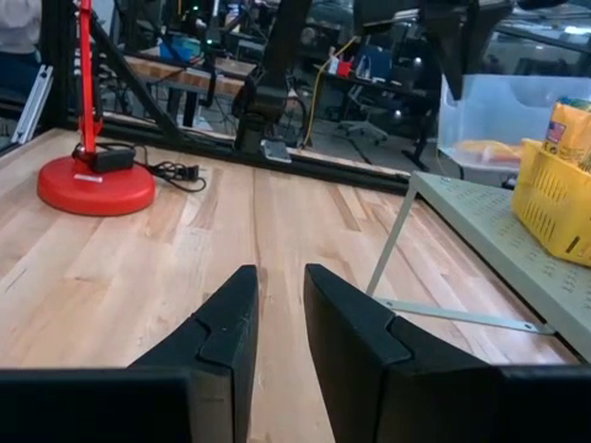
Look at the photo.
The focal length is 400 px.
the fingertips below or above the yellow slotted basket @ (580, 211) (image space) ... below
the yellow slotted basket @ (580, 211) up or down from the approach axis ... down
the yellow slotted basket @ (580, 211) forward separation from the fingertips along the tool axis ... 13.4 cm
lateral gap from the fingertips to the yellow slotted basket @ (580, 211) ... 19.0 cm right
